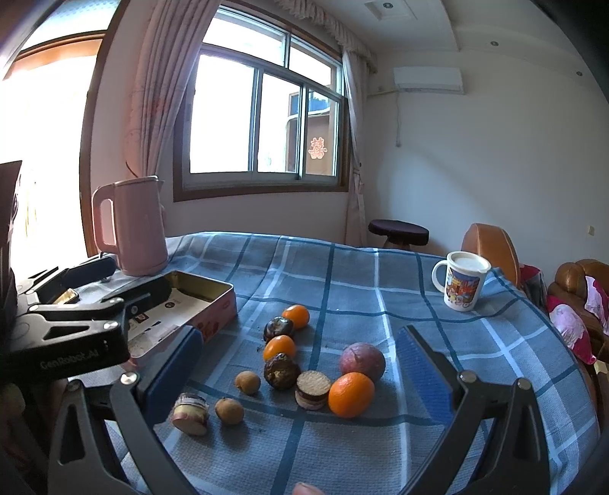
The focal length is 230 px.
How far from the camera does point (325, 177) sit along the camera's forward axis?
224.4 cm

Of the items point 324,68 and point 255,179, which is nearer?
point 255,179

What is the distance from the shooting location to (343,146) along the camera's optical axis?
7.507 feet

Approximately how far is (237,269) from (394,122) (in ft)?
8.52

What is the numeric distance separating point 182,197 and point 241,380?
1243mm

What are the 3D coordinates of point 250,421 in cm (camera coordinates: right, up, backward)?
(-4.5, -15.4, -18.1)

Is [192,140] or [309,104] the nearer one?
[192,140]

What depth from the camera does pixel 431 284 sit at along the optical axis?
45.0 cm

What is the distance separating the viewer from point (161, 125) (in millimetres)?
854

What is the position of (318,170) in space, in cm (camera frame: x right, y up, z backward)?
(21.3, 92.8, -225.6)

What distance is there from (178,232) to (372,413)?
1.33 m

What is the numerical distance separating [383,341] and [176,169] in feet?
4.25

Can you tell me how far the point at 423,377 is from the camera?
0.256ft

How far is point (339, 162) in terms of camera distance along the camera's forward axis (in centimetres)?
232.2

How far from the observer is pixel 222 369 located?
24.3 cm

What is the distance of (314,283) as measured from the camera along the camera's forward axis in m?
0.47

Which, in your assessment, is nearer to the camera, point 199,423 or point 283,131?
point 199,423

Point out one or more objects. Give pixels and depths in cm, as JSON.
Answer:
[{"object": "lidded mug", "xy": [463, 284], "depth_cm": 35.2}, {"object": "wrapped snack", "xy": [190, 412], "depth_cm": 15.3}, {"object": "purple passion fruit", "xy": [361, 361], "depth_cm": 21.4}, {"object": "sandwich biscuit", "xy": [313, 389], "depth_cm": 19.6}]
